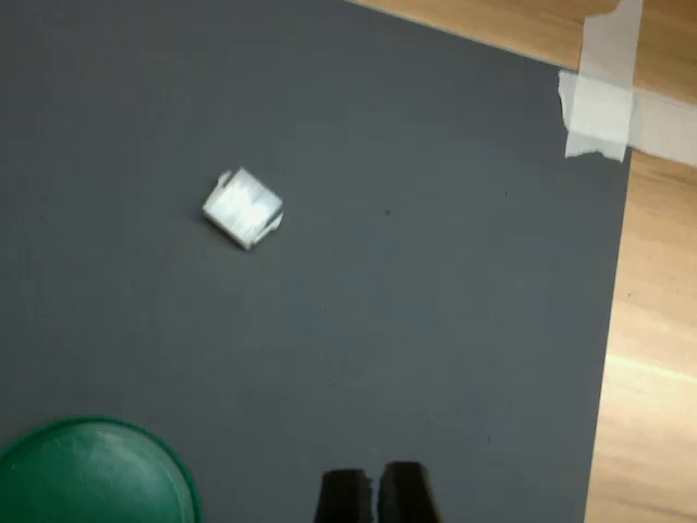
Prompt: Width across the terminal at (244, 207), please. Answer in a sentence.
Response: The width of the terminal at (244, 207) is 3.1 centimetres.

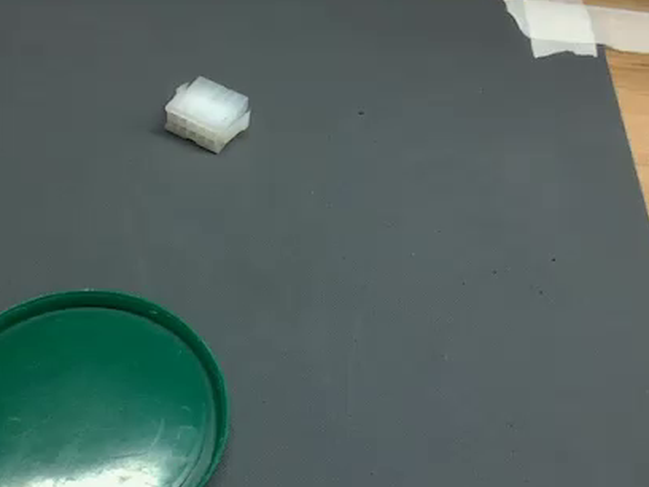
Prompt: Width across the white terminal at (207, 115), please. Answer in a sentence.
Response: The width of the white terminal at (207, 115) is 3.0 centimetres.

